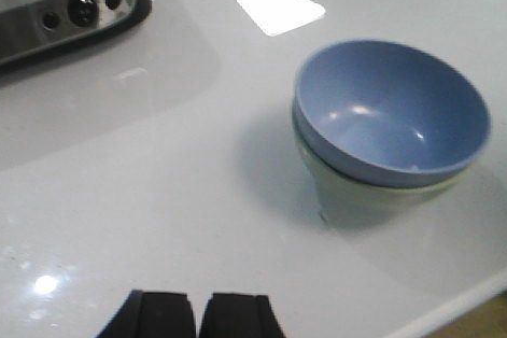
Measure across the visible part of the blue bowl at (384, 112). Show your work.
True span ≈ 13.0 cm
Edges: (296, 84), (482, 146)
Apparent span = √((482 − 296)² + (146 − 84)²) = 196 px
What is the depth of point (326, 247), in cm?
38.8
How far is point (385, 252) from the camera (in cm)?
38.3
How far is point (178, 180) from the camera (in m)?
0.428
